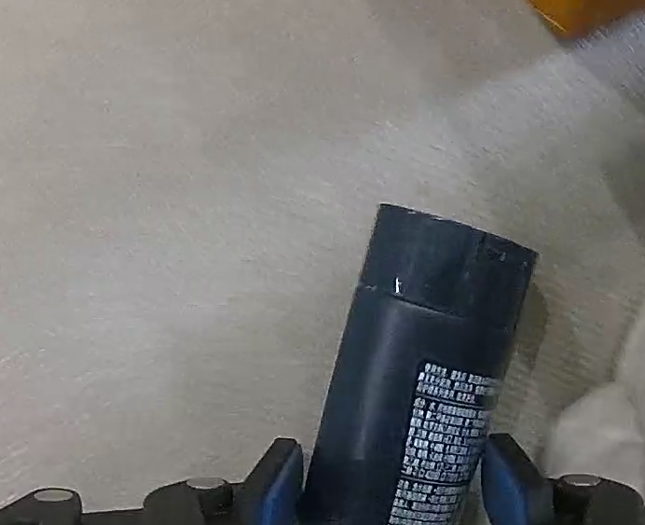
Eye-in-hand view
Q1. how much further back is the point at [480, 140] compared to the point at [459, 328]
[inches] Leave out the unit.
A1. 2.0

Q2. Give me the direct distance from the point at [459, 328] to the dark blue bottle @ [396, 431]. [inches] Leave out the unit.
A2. 0.9

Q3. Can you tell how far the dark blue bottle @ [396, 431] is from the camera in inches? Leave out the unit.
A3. 5.0

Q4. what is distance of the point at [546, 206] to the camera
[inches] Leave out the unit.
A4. 6.8

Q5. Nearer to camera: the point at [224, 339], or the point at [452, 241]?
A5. point at [452, 241]

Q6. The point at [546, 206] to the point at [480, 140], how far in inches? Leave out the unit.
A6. 1.0

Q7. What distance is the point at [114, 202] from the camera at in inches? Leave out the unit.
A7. 7.3

